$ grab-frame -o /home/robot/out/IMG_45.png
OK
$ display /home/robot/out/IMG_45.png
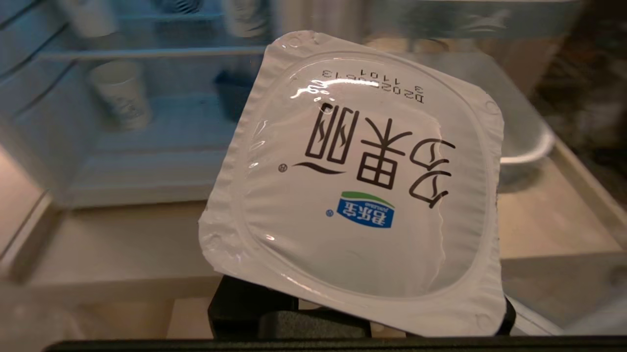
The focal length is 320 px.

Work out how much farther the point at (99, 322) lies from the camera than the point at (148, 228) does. Roughly 0.086 m.
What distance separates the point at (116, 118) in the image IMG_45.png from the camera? Roughly 0.510 m.
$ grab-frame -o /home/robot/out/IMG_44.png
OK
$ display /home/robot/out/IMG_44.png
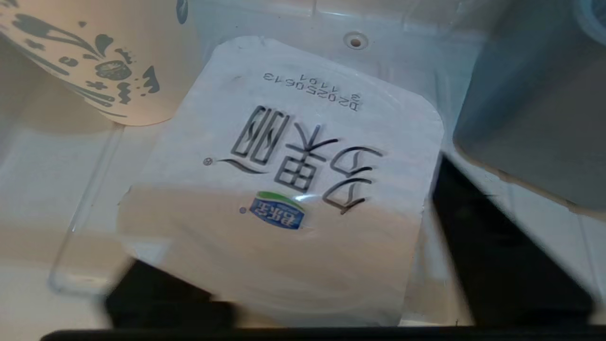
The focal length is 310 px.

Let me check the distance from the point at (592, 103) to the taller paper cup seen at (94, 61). Roughly 0.155 m.
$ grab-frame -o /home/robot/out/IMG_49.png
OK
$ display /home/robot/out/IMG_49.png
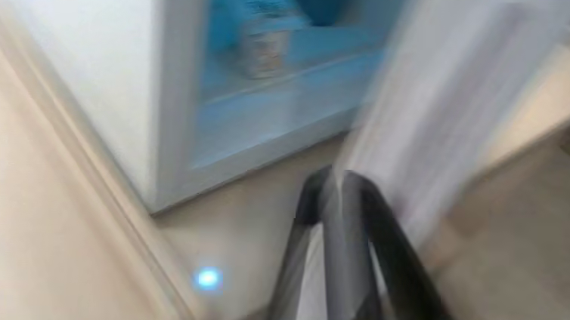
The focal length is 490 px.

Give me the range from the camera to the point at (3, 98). Roughly 0.489 m.
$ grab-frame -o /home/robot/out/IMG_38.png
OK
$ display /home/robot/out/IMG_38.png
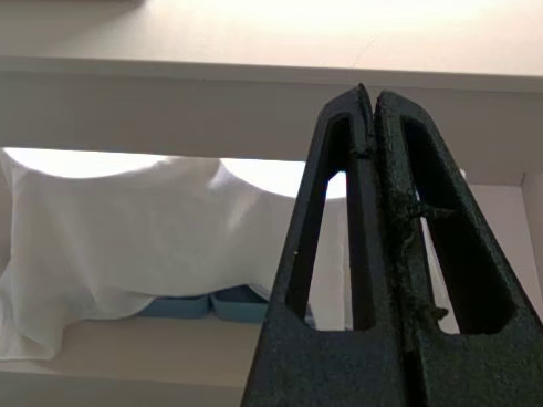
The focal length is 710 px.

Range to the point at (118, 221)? Roughly 0.801 m.
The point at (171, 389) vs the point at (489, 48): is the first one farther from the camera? Yes.
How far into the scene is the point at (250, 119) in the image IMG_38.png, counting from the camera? Roughly 0.523 m.
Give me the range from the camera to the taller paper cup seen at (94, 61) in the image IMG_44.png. Roughly 0.100 m.
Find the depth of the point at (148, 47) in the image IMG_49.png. Roughly 0.291 m.
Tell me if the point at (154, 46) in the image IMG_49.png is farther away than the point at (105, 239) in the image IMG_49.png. No.
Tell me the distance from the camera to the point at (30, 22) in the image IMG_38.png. Roughly 0.521 m.
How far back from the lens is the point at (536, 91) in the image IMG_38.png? Roughly 0.475 m.
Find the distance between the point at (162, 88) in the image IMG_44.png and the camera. Roughly 0.129 m.
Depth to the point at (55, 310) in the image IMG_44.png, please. Roughly 0.108 m.
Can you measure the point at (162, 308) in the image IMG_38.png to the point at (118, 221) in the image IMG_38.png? Roughly 0.158 m.
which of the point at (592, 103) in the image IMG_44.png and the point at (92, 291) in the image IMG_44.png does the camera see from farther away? The point at (92, 291) in the image IMG_44.png.
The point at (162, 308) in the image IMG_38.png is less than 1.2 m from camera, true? Yes.
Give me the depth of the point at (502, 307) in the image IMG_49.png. Roughly 1.577 m.
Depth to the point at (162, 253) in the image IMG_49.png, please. Roughly 0.376 m.
